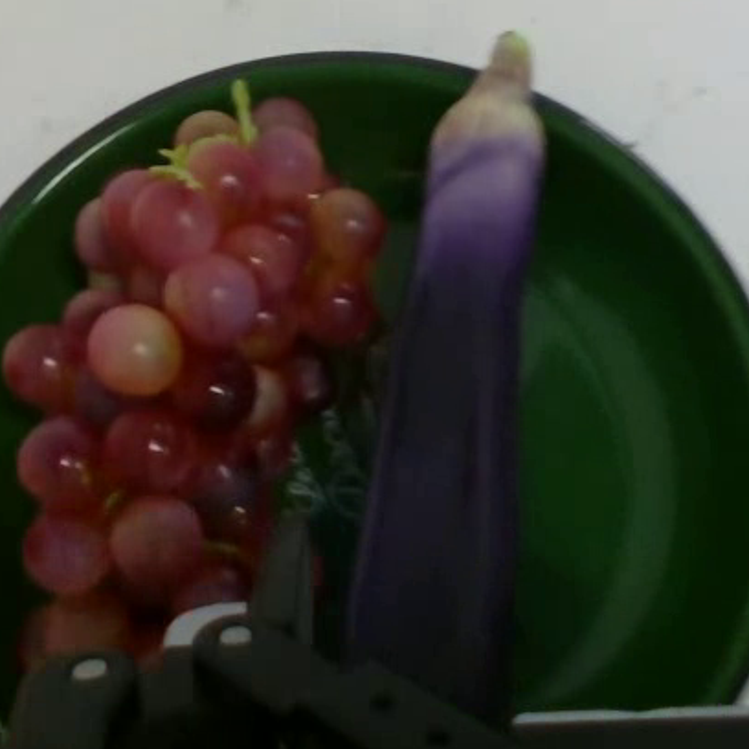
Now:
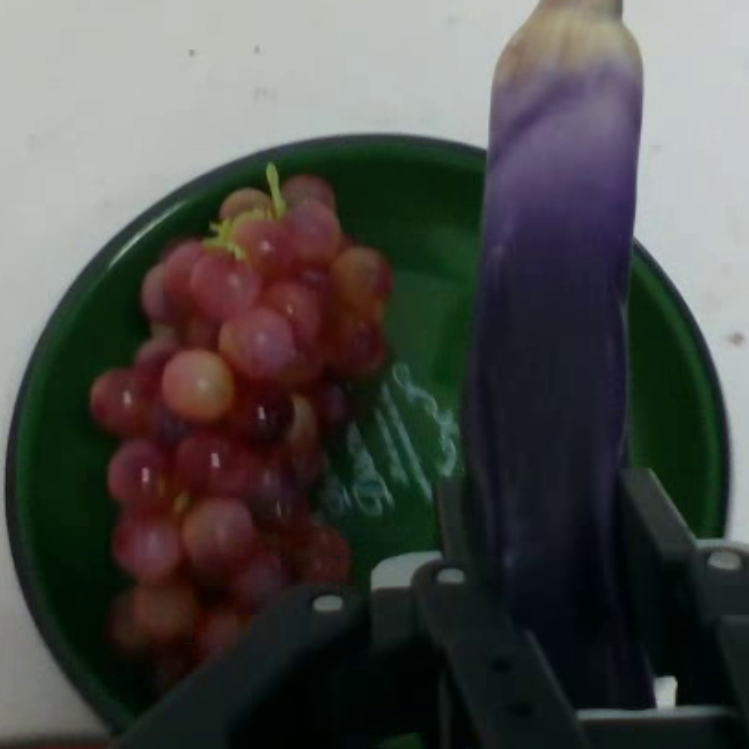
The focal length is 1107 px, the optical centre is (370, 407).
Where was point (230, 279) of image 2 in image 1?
[181, 218]
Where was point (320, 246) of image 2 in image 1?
[297, 183]
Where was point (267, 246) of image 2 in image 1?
[230, 179]
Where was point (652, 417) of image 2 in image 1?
[695, 409]
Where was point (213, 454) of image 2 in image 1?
[153, 439]
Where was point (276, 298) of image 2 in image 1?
[239, 244]
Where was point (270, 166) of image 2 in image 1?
[239, 83]
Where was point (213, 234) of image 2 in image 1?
[165, 162]
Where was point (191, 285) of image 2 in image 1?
[132, 223]
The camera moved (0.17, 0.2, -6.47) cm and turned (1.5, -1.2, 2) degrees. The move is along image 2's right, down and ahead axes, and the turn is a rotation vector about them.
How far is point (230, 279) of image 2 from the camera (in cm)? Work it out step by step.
In image 1: (181, 218)
Lens distortion: small
With the camera's turn undone = (181, 218) rotated by (-1.5, 1.2, -2) degrees = (200, 255)
Disparity in x = 200 − 230 = -30 px
Pixels from centre = 200 − 370 = -170 px
Depth = (focal length × move right − pixels from centre × move ahead) / disparity = (1107 × 0.17 − (-170) × (-6.47)) / (-30) = (188.19 − 1099.9) / (-30) = -911.71 / (-30) = 30.4 cm
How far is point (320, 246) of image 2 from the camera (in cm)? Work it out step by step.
In image 1: (297, 183)
Lens distortion: small
With the camera's turn undone = (297, 183) rotated by (-1.5, 1.2, -2) degrees = (313, 216)
Disparity in y = 216 − 246 = -30 px
Pixels from centre = 216 − 407 = -191 px
Depth = (focal length × move down − pixels from centre × move ahead) / disparity = (1107 × 0.2 − (-191) × (-6.47)) / (-30) = (221.4 − 1235.77) / (-30) = -1014.37 / (-30) = 33.8 cm
